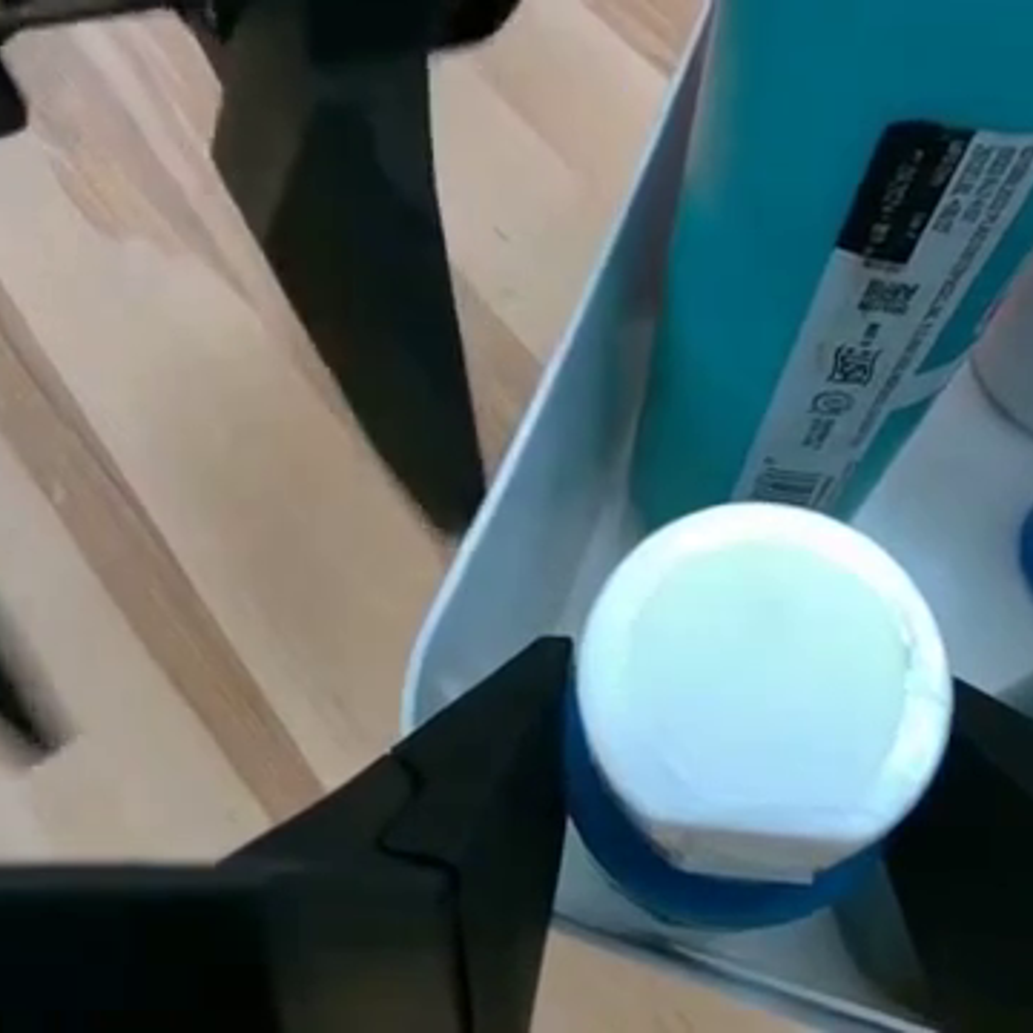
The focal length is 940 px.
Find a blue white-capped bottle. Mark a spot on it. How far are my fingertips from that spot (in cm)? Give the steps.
Where the fingertips would meet: pixel (721, 677), depth ≈ 10.9 cm
Blue white-capped bottle: pixel (758, 704), depth ≈ 6.6 cm
Ahead = object depth - fingertip depth = 6.6 - 10.9 = -4.3 cm
Right of the fingertips ≈ -0.2 cm
Down from the fingertips ≈ -0.5 cm
Straight-line distance = √(ahead² + right² + down²) = √((-4.3)² + (-0.2)² + (-0.5)²) = 4.3 cm
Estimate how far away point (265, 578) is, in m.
0.189
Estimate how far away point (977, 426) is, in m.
0.218
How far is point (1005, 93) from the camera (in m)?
0.089
